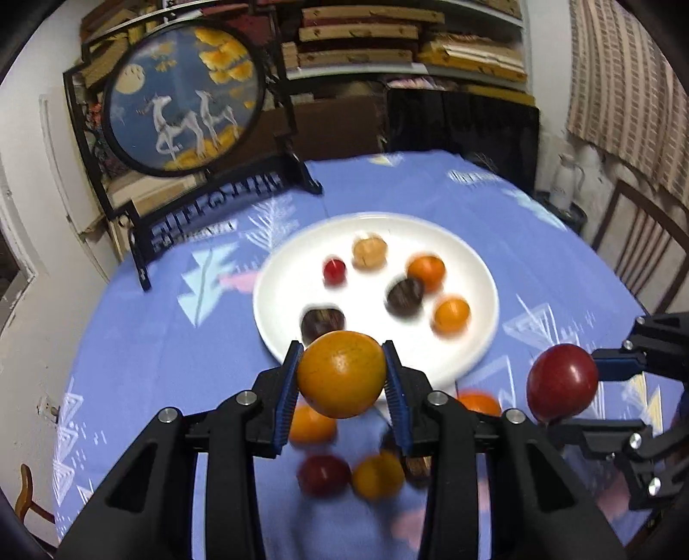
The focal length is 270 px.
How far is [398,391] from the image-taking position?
8.3 cm

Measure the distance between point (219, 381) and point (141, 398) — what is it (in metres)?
0.105

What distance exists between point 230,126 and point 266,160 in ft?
0.359

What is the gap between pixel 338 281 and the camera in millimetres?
295

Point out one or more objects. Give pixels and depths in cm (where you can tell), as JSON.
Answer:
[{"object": "black stand", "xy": [185, 94], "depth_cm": 29.9}, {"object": "blue tablecloth", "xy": [150, 345], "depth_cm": 26.5}, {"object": "white plate", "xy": [280, 275], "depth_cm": 29.9}, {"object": "large orange fruit", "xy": [341, 374], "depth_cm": 9.0}, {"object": "wooden chair", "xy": [637, 254]}]

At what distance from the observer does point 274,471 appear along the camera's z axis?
0.541 feet

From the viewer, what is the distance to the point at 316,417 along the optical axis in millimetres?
173

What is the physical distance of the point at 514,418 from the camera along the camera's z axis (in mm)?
60

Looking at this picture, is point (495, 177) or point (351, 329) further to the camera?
point (495, 177)

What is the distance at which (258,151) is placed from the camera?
106.7 centimetres

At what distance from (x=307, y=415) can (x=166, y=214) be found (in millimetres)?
418

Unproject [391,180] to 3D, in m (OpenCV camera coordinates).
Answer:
(0.109, -0.220, 0.531)

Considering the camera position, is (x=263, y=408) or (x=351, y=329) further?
(x=351, y=329)

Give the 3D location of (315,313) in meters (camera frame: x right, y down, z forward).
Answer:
(-0.024, 0.028, 0.244)

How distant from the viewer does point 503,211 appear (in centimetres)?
39.9

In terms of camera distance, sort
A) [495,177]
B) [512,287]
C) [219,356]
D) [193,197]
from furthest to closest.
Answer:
[495,177] > [193,197] > [512,287] > [219,356]

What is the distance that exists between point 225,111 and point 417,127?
3.131ft

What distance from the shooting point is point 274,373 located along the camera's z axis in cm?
9.3
